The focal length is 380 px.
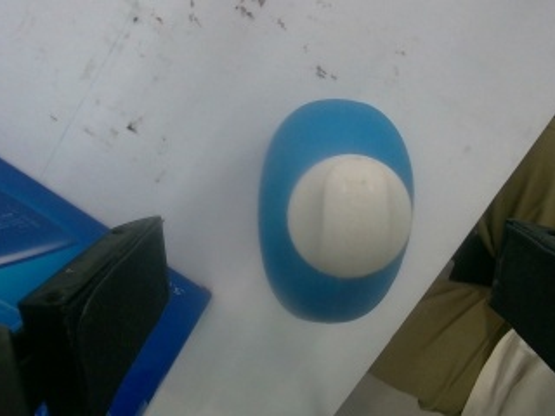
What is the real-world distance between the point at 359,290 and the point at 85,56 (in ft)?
0.883

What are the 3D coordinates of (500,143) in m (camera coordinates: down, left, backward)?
(-0.049, -0.169, -0.277)

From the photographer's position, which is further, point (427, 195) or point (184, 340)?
point (427, 195)

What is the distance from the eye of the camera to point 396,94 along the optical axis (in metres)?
0.275

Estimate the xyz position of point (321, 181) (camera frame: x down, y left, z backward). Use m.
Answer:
(-0.007, -0.011, -0.093)

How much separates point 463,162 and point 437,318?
249mm

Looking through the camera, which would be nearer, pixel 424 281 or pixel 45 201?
pixel 45 201

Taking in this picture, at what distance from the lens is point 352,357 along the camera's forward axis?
0.999 feet

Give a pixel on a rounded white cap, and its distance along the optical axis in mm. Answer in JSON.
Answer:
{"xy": [344, 212], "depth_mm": 90}

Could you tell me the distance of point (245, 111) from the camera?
279 millimetres

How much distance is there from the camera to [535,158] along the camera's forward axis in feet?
1.301

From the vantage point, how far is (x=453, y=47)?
0.269 meters

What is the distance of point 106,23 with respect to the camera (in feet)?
0.898

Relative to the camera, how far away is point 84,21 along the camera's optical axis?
27.4 cm

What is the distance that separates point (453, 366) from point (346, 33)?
0.387 meters

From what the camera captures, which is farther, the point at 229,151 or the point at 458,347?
the point at 458,347

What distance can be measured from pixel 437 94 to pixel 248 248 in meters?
0.183

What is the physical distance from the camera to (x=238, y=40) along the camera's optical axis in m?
0.272
